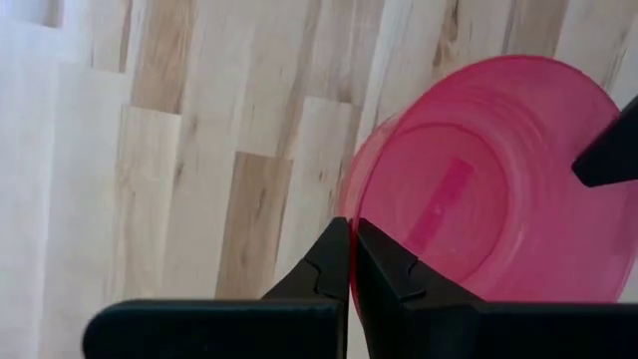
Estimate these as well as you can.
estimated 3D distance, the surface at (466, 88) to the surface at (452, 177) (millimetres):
39
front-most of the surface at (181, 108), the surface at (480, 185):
surface at (480, 185)
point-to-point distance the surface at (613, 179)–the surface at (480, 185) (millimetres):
46
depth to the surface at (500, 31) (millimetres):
235
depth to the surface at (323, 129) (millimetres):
242
